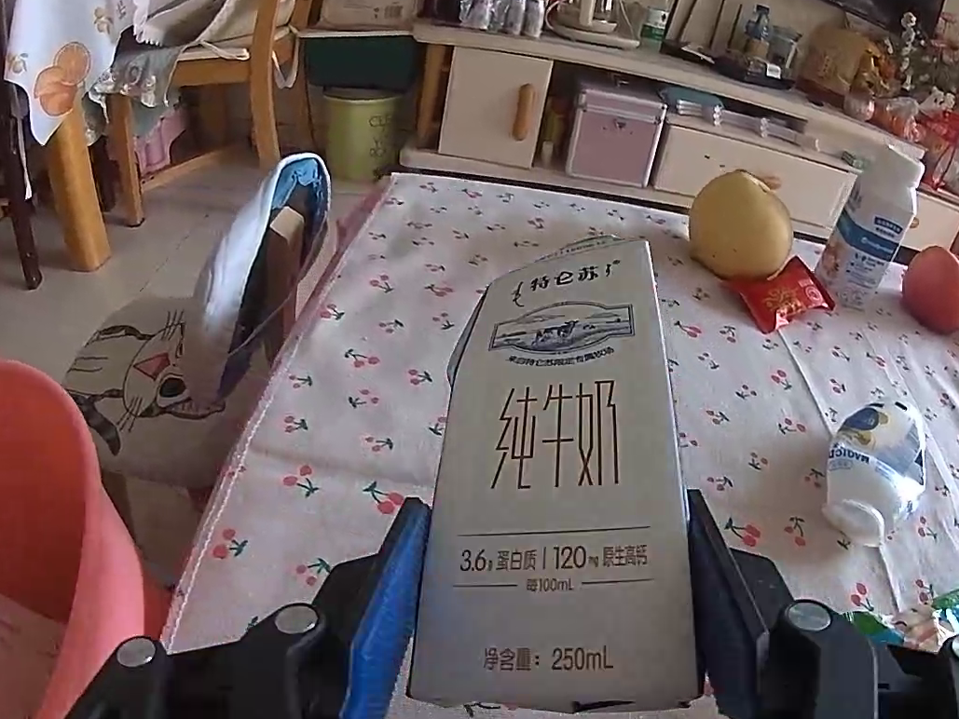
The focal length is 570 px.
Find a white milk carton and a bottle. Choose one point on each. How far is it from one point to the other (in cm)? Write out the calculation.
White milk carton: pixel (558, 568), depth ~ 9.9 cm
Bottle: pixel (879, 210), depth ~ 37.4 cm
Offset in the image plane ~ 29.2 cm
Depth offset = 37.4 - 9.9 = 27.5 cm
Straight-line distance = sqrt(offset in the image plane**2 + depth offset**2) = sqrt(29.2**2 + 27.5**2) = 40.1 cm
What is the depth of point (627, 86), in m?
1.325
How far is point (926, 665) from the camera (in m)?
0.062
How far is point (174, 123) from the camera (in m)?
1.315
